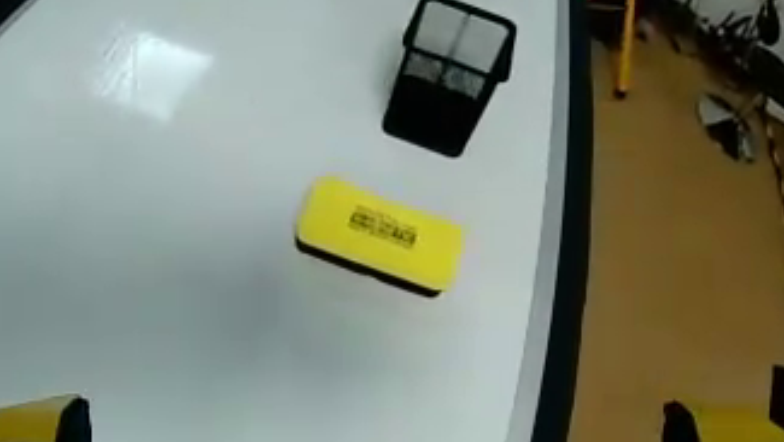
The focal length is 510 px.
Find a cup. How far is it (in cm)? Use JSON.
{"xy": [452, 71], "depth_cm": 34.6}
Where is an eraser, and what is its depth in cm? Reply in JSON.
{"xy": [379, 233], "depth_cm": 34.2}
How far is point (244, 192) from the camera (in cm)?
36.8
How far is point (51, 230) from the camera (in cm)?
31.8
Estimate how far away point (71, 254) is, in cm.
31.3
